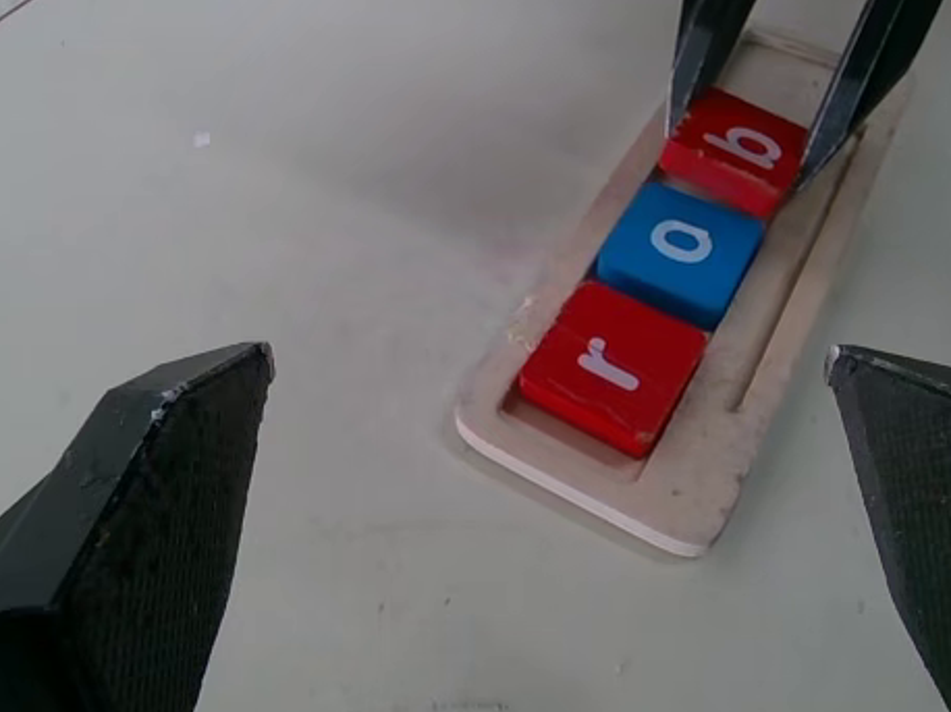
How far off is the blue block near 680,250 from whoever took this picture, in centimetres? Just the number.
19.5

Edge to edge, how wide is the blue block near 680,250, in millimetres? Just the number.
32

